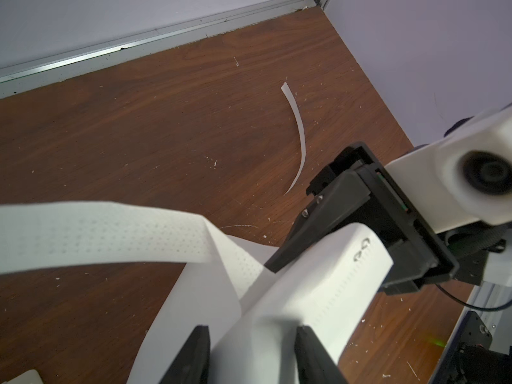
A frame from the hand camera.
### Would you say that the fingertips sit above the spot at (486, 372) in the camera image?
yes

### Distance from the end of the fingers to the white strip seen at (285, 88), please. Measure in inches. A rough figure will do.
17

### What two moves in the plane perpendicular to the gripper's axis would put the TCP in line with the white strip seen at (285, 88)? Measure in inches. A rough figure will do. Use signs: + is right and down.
3, -4

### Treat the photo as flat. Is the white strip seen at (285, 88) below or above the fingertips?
above

